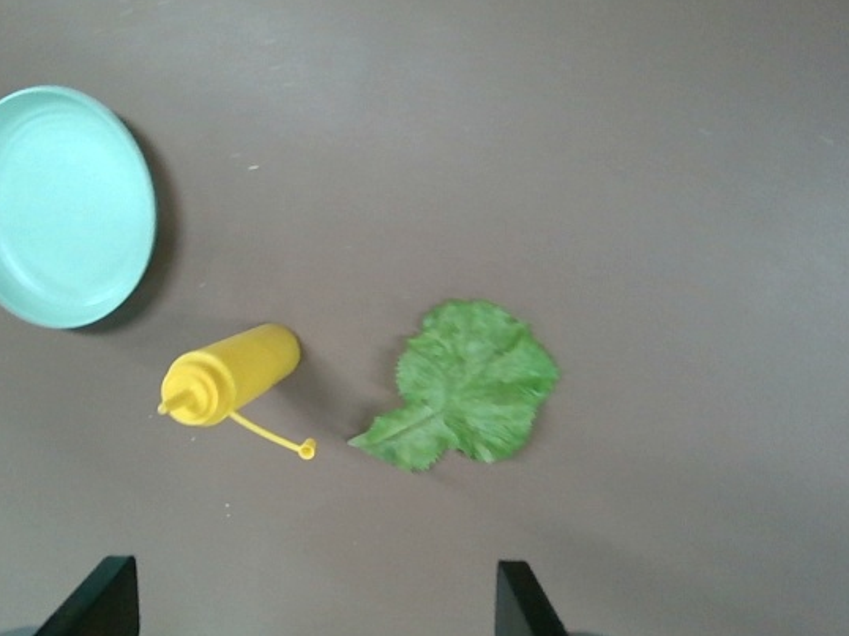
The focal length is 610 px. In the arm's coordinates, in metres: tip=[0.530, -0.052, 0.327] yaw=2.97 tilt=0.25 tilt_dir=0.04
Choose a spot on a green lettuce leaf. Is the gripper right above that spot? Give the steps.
Green lettuce leaf: pixel (474, 376)
Where the gripper would land: (447, 361)
Gap right in the image: about 0.020 m
Gap up in the image: about -0.011 m
Image right, in the arm's axes = (cos(yaw), sin(yaw)) = (cos(2.97), sin(2.97)) = (-0.985, 0.171)
Image up, in the arm's axes = (-sin(yaw), cos(yaw)) = (-0.171, -0.985)
Move = gap right * image right + gap up * image up = 0.020 * (-0.985, 0.171) + (-0.011) * (-0.171, -0.985) = (-0.018, 0.014) m
Goal = tip + move = (0.530, -0.052) + (-0.018, 0.014) = (0.512, -0.038) m
Distance to move = sqrt((-0.018)^2 + 0.014^2) = 0.023 m
Lined up (within 0.02 m)? 0.023 >= 0.02, so no
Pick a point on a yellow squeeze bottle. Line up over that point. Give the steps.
Yellow squeeze bottle: pixel (210, 381)
Where the gripper would land: (447, 361)
Gap right in the image: about -0.127 m
Gap up in the image: about 0.008 m (measured in the arm's xy plane; from this camera angle, the point appears below the landing spot)
Image right, in the arm's axes = (cos(yaw), sin(yaw)) = (cos(2.97), sin(2.97)) = (-0.985, 0.171)
Image up, in the arm's axes = (-sin(yaw), cos(yaw)) = (-0.171, -0.985)
Move = gap right * image right + gap up * image up = -0.127 * (-0.985, 0.171) + 0.008 * (-0.171, -0.985) = (0.124, -0.030) m
Goal = tip + move = (0.530, -0.052) + (0.124, -0.030) = (0.654, -0.082) m
Distance to move = sqrt(0.124^2 + (-0.030)^2) = 0.128 m
Lined up before moving (within 0.02 m)? 0.128 >= 0.02, so no
